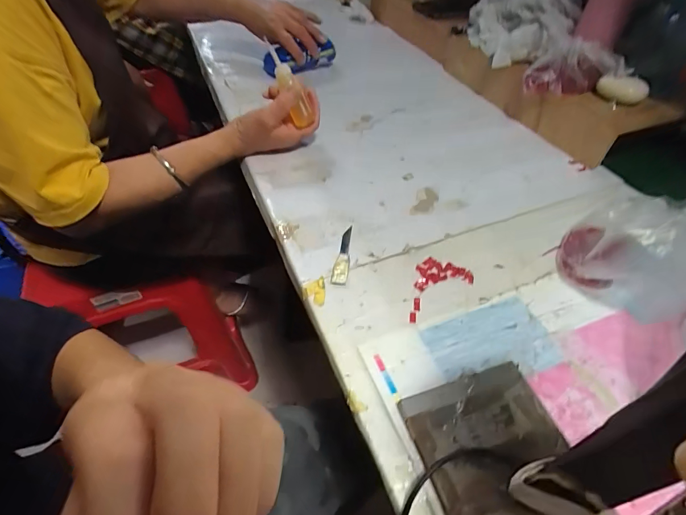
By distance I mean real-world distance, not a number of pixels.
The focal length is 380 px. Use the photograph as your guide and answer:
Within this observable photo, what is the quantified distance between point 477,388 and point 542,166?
33.5cm

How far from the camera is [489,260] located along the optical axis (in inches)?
15.17

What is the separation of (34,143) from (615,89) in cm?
65.9

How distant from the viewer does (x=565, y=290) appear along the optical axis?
0.35 metres

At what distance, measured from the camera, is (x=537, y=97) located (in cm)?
53.4

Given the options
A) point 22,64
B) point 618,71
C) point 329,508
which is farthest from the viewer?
point 618,71

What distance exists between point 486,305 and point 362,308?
4.50 inches

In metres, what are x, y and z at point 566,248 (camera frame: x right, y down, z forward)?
(0.231, -0.009, 0.388)

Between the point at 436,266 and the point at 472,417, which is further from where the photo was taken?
the point at 436,266

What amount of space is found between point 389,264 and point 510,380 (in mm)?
150

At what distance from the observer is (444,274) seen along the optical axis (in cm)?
37.0

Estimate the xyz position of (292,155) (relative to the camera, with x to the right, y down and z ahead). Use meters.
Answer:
(-0.068, -0.136, 0.503)

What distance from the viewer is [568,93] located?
0.52 meters

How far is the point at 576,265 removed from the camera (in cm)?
35.3

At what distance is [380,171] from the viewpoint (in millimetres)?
478

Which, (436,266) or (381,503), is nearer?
(436,266)

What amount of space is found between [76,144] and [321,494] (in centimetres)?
47.8

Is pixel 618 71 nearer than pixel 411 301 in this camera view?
No

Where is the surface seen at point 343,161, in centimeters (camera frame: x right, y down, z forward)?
(0.0, -12.5, 49.0)

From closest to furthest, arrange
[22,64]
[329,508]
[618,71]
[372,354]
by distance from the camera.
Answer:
[372,354] < [22,64] < [329,508] < [618,71]

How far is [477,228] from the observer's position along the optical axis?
0.41 meters

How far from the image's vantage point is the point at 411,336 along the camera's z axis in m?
0.33

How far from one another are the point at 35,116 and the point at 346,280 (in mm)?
341
